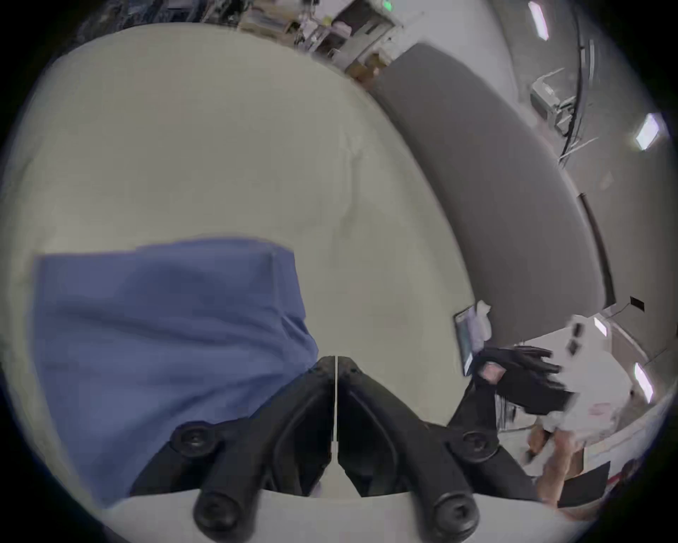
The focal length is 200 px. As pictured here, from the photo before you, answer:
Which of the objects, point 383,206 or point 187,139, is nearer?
point 187,139

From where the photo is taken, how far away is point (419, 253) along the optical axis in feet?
1.285

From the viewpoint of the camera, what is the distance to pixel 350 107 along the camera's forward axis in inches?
19.24

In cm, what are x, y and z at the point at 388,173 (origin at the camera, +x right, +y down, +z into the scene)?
(12.1, -24.1, 44.3)

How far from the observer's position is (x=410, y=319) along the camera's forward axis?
0.961 feet

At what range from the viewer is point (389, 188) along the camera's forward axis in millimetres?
408

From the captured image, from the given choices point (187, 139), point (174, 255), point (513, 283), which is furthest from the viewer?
point (513, 283)

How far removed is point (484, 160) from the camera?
510 millimetres

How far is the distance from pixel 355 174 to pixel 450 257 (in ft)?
1.244

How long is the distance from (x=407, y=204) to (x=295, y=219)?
12.82 inches

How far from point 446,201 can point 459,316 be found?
44.9 centimetres

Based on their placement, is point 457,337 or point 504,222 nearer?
point 457,337

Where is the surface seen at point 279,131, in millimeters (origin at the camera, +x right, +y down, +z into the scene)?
(-89, -211, 245)

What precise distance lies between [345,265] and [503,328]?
2.167 feet

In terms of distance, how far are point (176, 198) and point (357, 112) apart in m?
0.613

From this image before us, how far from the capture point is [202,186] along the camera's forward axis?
0.495 ft

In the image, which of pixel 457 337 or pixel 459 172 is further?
pixel 459 172

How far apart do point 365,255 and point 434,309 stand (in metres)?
0.197

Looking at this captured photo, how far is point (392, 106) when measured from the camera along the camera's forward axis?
74.9 centimetres

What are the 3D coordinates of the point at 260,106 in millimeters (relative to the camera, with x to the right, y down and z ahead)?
(-129, -271, 237)

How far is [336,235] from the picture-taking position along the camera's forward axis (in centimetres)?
24.5

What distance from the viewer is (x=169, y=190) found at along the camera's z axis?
12.8 cm

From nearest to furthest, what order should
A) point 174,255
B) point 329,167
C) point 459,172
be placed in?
point 174,255
point 329,167
point 459,172
